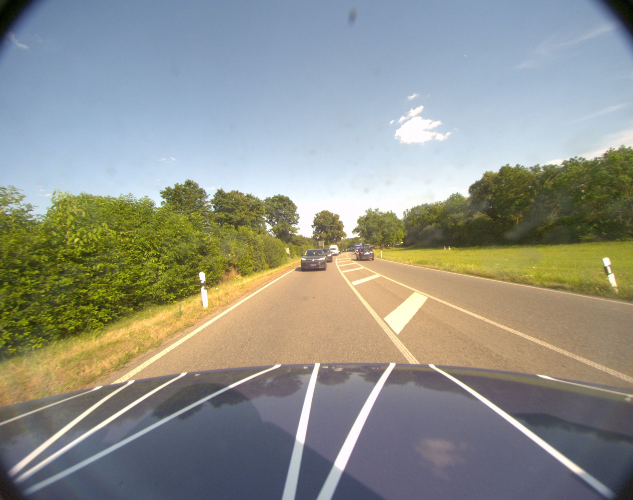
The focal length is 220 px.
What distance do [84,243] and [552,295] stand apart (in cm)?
1264

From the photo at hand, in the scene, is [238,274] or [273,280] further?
[238,274]

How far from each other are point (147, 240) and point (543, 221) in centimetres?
5937

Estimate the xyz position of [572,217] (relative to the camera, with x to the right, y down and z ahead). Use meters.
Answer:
(40.04, -5.48, 34.88)

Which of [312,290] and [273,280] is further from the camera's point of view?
[273,280]

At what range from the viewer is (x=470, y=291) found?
25.0 ft

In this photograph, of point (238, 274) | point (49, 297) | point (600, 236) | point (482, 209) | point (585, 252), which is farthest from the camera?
point (482, 209)

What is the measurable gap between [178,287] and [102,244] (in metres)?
2.26

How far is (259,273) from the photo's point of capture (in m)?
17.2

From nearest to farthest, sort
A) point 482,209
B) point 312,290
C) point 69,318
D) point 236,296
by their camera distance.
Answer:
point 69,318
point 236,296
point 312,290
point 482,209

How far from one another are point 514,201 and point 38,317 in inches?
2543

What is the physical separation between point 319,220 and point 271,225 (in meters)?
17.2

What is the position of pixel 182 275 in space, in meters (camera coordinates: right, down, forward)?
(-4.48, 0.75, 7.34)

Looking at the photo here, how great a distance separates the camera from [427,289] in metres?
8.38

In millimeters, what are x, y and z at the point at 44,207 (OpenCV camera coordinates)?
(-5732, -948, 4656)

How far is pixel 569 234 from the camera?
3595 cm

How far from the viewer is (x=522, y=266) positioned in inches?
579

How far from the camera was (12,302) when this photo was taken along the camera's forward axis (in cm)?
382

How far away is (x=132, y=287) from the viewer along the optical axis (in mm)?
6145

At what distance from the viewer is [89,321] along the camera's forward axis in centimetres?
458

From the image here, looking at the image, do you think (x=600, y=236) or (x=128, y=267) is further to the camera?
(x=600, y=236)

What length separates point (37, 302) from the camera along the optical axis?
13.7 feet

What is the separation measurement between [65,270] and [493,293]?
442 inches
